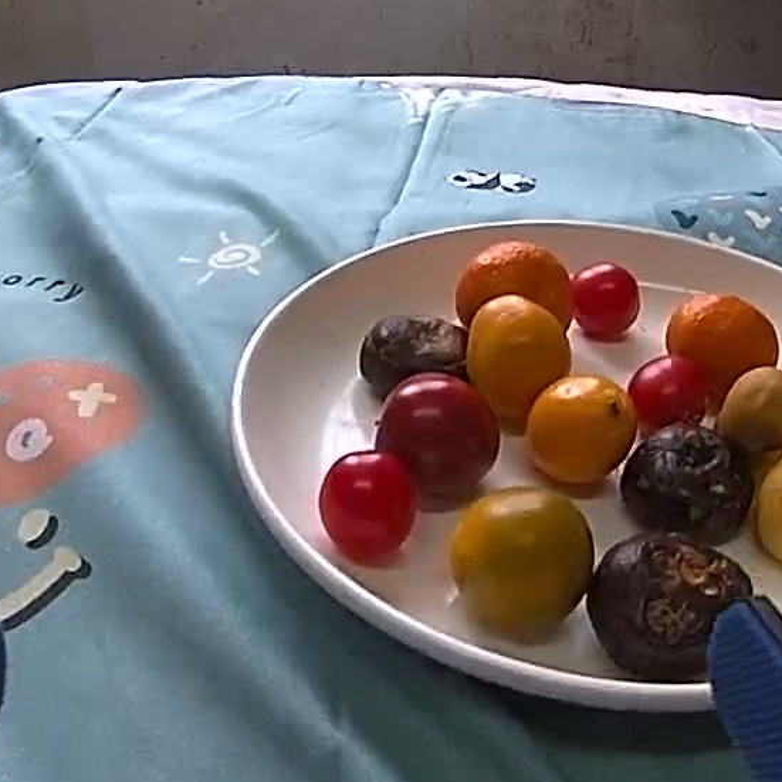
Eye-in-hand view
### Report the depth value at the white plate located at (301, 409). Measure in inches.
Roughly 11.9 in.

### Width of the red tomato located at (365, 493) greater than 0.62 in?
Yes.

